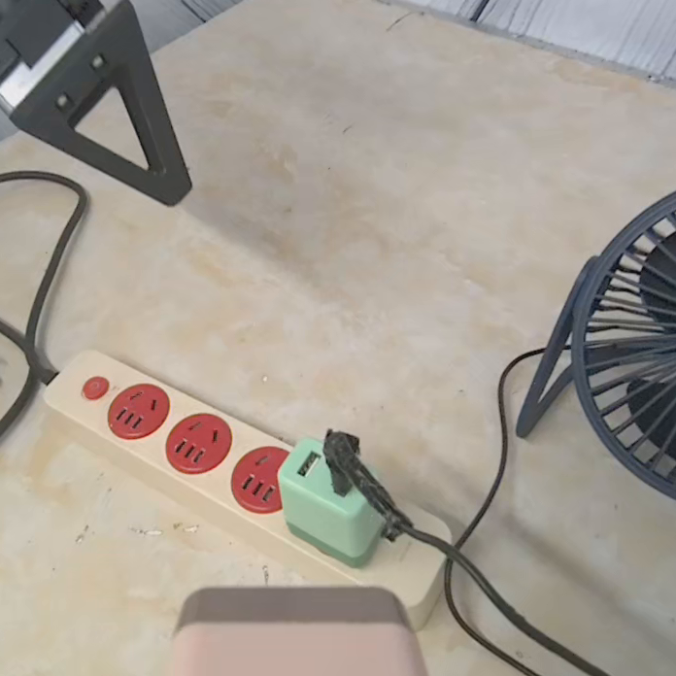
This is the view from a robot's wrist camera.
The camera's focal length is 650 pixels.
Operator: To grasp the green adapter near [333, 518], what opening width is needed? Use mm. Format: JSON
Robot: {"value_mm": 55}
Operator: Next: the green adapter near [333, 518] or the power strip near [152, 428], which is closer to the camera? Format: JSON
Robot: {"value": "green adapter"}
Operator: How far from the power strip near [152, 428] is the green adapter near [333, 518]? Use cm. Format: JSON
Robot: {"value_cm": 12.5}
